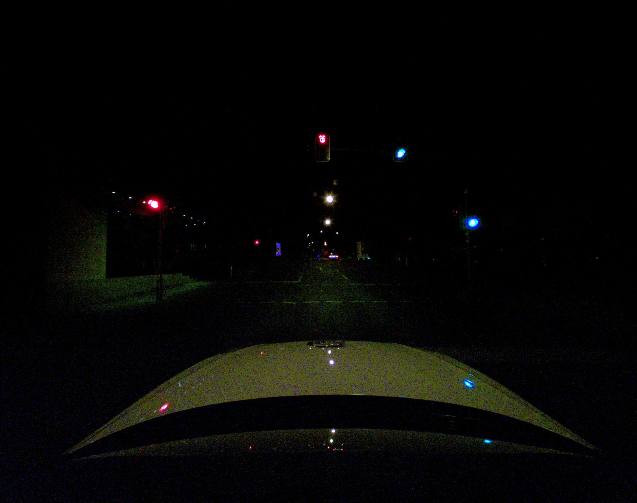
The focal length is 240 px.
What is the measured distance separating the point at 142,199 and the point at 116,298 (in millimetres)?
3250

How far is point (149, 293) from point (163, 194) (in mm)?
3749

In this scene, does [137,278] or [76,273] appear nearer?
[76,273]

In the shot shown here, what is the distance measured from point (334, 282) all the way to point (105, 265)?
8.87 metres

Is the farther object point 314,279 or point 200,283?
point 314,279

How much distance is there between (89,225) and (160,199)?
194 cm

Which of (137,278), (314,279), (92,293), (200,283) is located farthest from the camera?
(314,279)

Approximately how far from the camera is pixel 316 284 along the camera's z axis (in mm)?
11508

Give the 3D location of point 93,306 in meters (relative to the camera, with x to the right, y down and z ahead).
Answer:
(-6.42, 1.56, 6.68)

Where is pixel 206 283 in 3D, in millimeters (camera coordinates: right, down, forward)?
(-5670, 1599, 11591)

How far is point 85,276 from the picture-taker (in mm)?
6688

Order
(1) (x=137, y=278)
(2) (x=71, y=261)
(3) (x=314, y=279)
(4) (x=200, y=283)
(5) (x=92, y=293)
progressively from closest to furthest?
1. (2) (x=71, y=261)
2. (5) (x=92, y=293)
3. (1) (x=137, y=278)
4. (4) (x=200, y=283)
5. (3) (x=314, y=279)

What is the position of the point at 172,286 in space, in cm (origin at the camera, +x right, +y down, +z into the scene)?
(-650, 157, 1029)

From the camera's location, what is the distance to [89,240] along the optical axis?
22.4 ft

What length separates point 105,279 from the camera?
7304 millimetres

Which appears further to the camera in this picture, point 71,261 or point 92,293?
point 92,293

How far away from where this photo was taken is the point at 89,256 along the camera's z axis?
6817 mm

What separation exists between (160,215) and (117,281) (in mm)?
2580

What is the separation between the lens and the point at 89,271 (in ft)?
22.3

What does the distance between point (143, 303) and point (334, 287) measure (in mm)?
6802

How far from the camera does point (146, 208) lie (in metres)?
8.65

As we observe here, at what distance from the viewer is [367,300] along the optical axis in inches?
294

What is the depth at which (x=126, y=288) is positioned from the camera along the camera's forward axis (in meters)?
8.06
